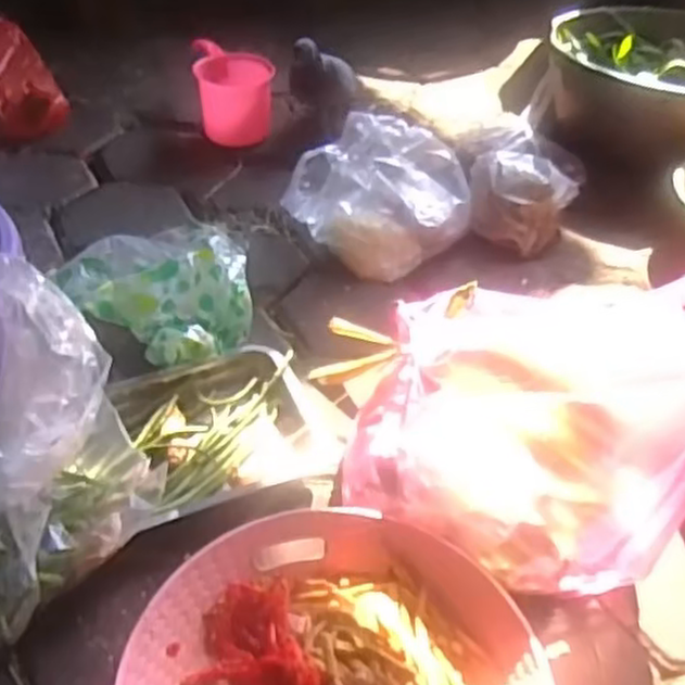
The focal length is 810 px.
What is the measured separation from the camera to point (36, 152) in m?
1.342

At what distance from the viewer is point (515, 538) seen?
2.608ft

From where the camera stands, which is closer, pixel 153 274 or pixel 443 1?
pixel 153 274

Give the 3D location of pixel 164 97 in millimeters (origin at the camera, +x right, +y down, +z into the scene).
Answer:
(-320, -442, 1464)

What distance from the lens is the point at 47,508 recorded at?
749 mm

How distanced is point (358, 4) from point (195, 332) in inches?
50.19

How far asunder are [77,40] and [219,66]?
1.567ft

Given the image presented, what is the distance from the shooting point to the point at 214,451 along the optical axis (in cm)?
88.1

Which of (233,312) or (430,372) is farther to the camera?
(233,312)

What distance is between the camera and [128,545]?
2.645 ft

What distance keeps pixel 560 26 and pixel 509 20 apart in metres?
0.663

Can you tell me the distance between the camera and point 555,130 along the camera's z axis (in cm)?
139.6

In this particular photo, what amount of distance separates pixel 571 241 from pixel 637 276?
0.106 metres

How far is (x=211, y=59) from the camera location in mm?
1353

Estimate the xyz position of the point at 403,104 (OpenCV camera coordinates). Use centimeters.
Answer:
(11.5, -45.1, 153.5)

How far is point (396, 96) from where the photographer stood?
1539 mm

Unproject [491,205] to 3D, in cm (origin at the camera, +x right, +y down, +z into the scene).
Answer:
(21.6, -19.9, 117.4)

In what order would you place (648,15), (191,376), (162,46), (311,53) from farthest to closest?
(162,46), (648,15), (311,53), (191,376)

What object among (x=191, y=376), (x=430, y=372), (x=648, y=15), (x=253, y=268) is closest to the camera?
(x=430, y=372)

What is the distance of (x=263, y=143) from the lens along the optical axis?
1.347m

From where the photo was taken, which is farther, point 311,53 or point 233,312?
point 311,53

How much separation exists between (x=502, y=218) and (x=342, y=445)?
0.469 meters

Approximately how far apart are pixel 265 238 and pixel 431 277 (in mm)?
252
